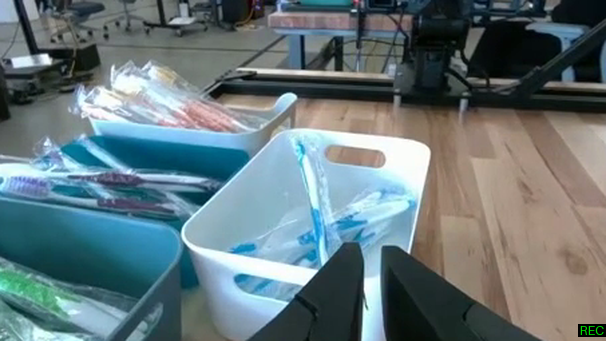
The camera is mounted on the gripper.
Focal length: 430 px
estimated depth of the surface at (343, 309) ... 70 millimetres
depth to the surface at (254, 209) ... 373 millimetres
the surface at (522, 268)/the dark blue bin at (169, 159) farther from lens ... The dark blue bin at (169, 159)
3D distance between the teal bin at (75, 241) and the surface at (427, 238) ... 267 millimetres
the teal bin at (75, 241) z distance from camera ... 307 millimetres
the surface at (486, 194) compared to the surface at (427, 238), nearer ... The surface at (427, 238)
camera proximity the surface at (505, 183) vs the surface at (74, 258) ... The surface at (74, 258)
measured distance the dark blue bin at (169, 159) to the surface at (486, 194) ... 314 millimetres
